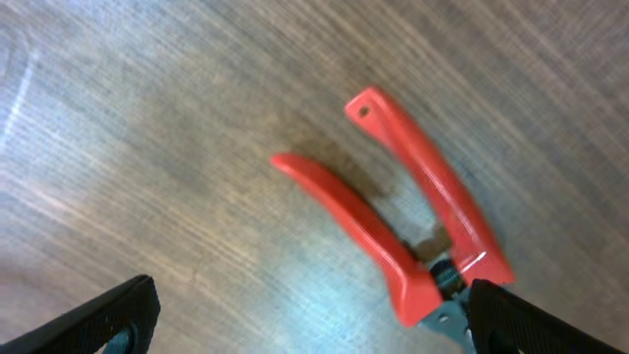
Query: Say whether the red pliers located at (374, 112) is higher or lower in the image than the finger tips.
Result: higher
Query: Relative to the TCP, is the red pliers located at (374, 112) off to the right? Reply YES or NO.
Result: YES
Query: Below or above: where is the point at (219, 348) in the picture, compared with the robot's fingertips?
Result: below
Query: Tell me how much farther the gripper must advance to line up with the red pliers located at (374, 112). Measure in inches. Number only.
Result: 1.8
